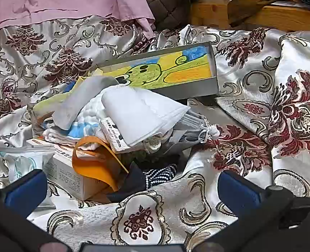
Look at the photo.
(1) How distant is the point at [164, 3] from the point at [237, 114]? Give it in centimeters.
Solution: About 71.6 centimeters, straight-line.
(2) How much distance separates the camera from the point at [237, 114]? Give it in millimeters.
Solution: 467 millimeters.
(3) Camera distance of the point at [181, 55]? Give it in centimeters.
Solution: Depth: 72.3 centimeters.
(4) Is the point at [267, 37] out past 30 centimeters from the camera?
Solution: Yes.
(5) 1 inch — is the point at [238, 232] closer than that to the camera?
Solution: No.
